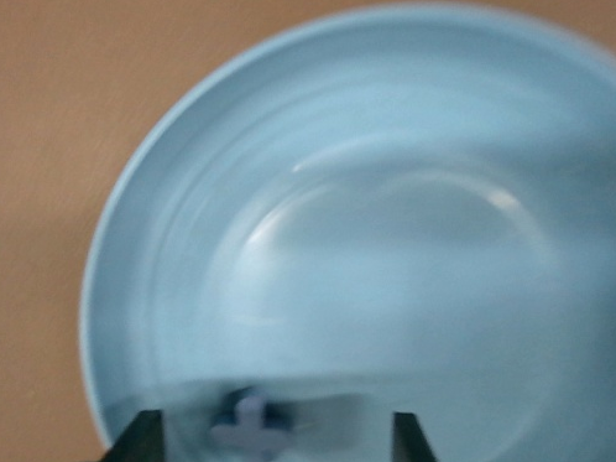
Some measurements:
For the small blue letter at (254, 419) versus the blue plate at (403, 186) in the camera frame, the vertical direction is down.
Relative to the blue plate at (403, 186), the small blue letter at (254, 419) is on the left in the image.
